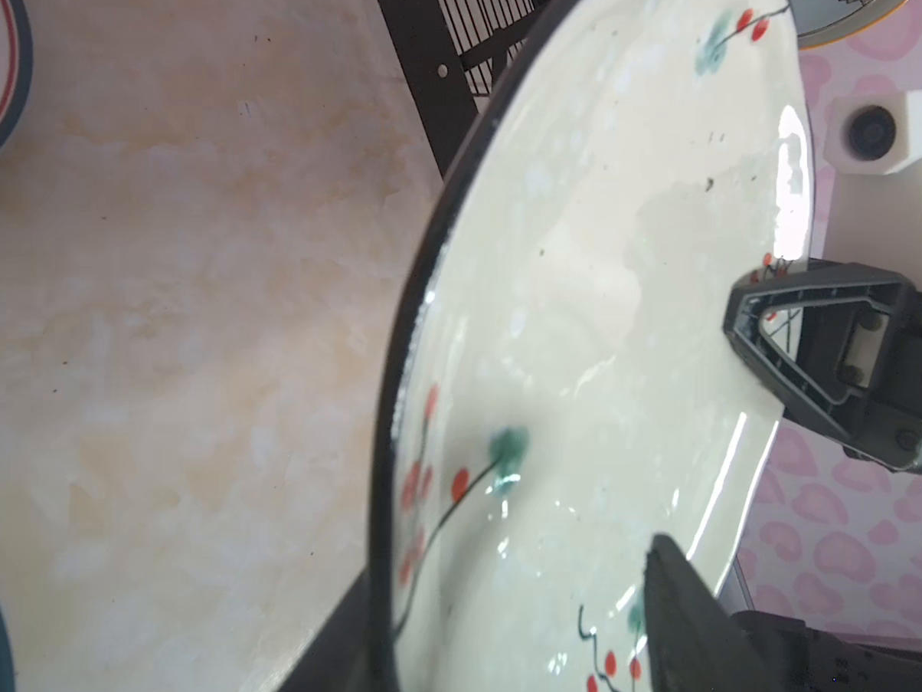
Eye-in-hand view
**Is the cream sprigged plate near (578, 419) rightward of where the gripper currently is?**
yes

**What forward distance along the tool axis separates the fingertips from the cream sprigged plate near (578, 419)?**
3 cm

